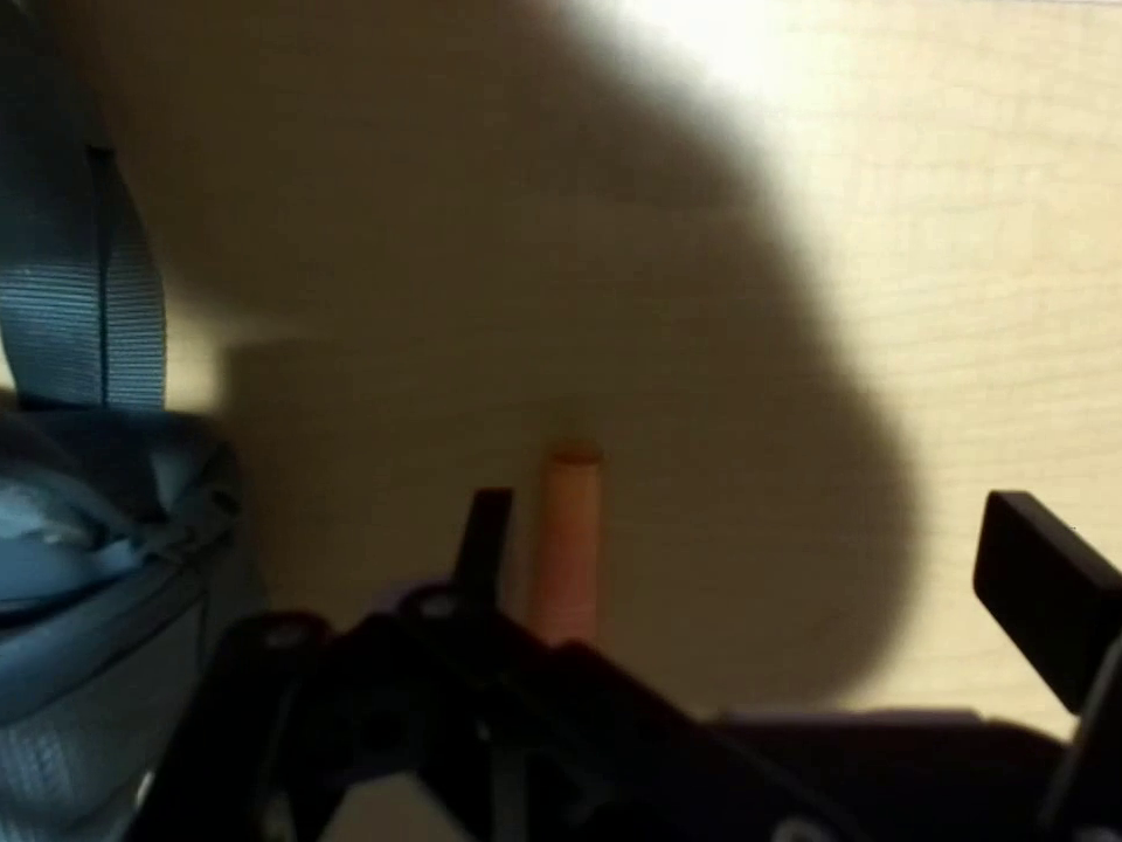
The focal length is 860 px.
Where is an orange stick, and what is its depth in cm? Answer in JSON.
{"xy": [563, 588], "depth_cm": 28.7}
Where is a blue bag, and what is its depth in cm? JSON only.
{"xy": [44, 582], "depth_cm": 26.2}
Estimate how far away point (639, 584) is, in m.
0.30
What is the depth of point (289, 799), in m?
0.09
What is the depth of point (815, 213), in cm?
27.7
